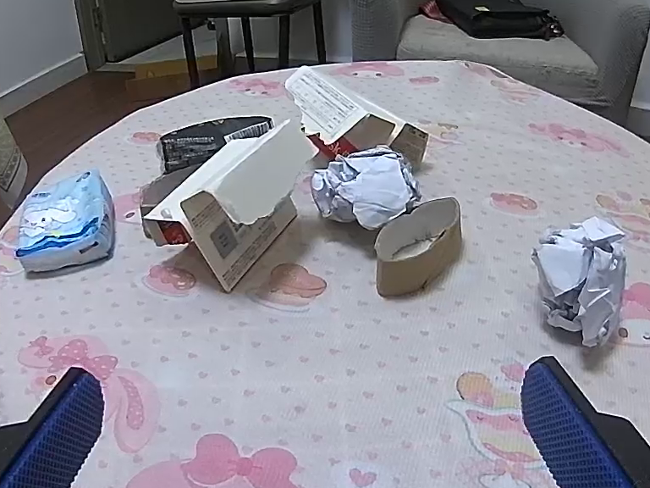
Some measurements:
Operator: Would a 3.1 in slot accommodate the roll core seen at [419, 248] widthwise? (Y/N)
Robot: Y
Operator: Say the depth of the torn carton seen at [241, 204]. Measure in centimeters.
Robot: 22.9 cm
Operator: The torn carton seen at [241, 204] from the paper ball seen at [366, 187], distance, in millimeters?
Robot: 66 mm
